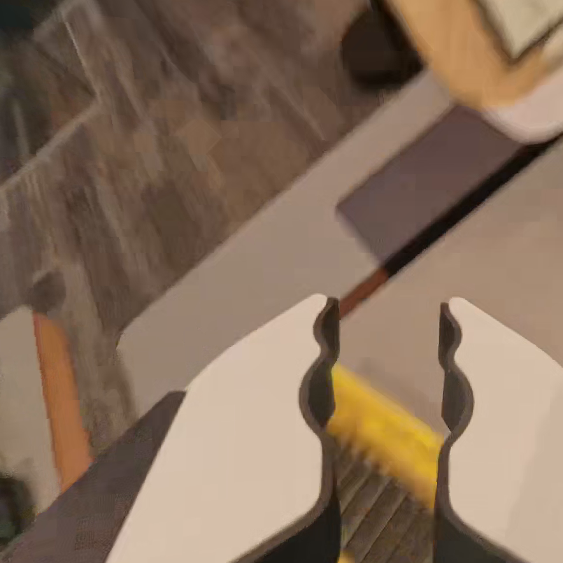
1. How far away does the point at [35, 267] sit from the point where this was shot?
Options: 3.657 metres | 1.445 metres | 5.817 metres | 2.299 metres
2.299 metres
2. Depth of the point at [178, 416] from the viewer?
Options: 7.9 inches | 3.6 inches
3.6 inches
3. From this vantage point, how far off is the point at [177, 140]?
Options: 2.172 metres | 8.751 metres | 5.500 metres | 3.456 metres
2.172 metres
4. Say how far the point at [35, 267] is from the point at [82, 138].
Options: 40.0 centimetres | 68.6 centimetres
68.6 centimetres
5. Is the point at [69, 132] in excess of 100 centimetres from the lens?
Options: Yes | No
Yes
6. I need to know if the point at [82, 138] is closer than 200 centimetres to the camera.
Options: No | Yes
No
